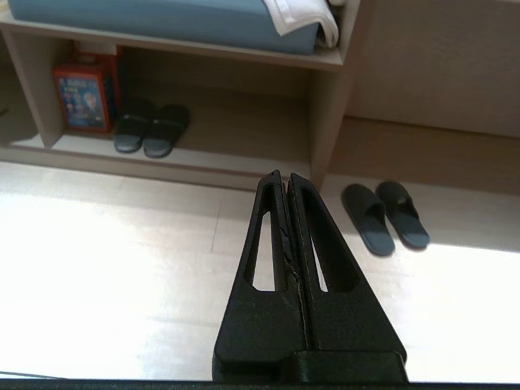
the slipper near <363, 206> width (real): 9.7 centimetres
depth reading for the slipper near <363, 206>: 102.0 centimetres
